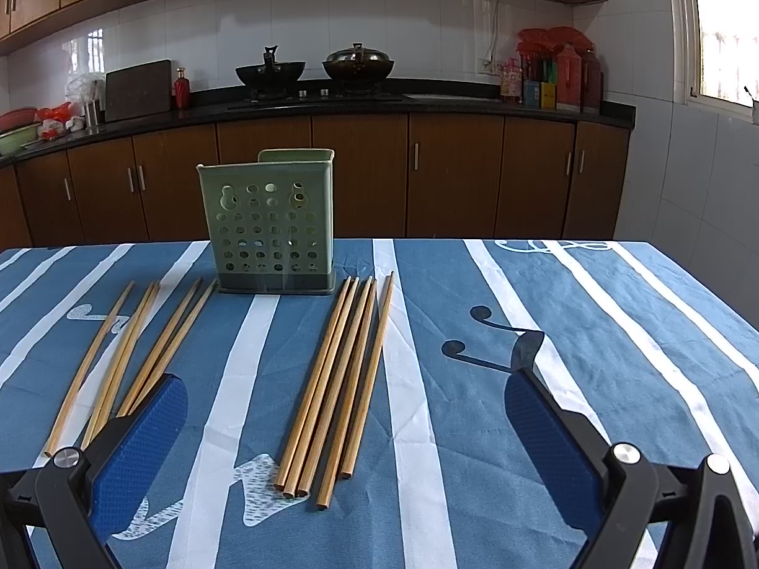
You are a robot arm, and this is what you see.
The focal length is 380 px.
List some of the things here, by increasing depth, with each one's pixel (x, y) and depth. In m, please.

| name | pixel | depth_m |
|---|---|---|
| wooden chopstick | [330, 472] | 0.208 |
| wooden chopstick | [351, 449] | 0.226 |
| wooden chopstick | [302, 446] | 0.227 |
| wooden chopstick | [100, 411] | 0.237 |
| wooden chopstick | [296, 429] | 0.239 |
| wooden chopstick | [333, 388] | 0.275 |
| green plastic utensil holder | [270, 219] | 0.368 |
| black wok | [270, 76] | 1.445 |
| red plastic bag | [552, 39] | 1.552 |
| red plastic bag | [62, 113] | 1.637 |
| dark cutting board | [144, 89] | 1.692 |
| red bottle | [181, 88] | 1.701 |

